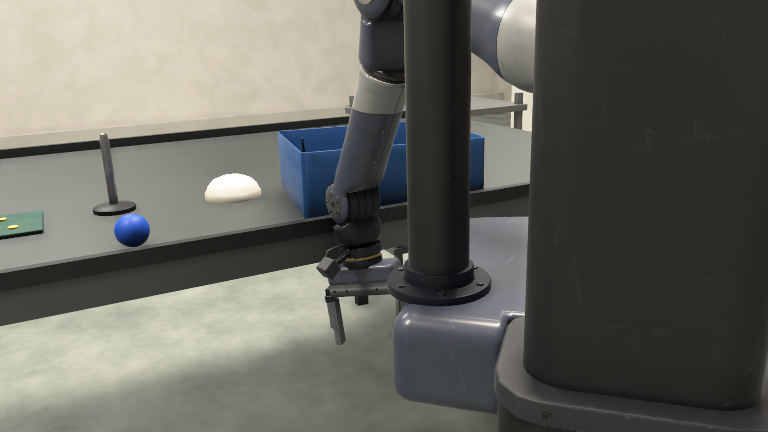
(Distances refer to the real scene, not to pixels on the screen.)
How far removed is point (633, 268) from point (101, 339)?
2.634m

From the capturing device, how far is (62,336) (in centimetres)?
263.5

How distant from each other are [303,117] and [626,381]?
7275mm

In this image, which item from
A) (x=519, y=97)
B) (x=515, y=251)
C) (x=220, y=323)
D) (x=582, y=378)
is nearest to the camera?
(x=582, y=378)

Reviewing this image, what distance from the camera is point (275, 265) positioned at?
1008mm

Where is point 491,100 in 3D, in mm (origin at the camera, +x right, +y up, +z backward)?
(454, 488, -2700)

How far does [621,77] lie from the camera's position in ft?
1.067

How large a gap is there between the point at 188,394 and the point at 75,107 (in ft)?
17.437

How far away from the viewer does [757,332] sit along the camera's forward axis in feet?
1.133

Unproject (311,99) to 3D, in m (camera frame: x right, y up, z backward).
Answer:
(-0.874, 1.405, -7.699)

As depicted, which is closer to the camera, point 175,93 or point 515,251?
point 515,251

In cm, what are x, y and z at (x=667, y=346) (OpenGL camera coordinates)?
(15.8, -7.3, -35.7)

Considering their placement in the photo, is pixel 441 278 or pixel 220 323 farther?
pixel 220 323

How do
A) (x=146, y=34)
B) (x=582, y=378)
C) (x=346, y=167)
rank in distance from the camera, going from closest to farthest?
(x=582, y=378) → (x=346, y=167) → (x=146, y=34)

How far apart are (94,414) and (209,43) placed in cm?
561.9

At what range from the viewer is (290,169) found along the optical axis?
1.182m

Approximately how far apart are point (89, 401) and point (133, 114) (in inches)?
206.31

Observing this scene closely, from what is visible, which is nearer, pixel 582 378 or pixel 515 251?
pixel 582 378

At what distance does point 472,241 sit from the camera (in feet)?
2.168

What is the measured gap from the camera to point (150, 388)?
222.9cm

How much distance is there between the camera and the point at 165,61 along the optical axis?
6.841 metres

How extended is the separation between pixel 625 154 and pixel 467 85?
18.2cm

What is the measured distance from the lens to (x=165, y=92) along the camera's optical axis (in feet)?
22.690
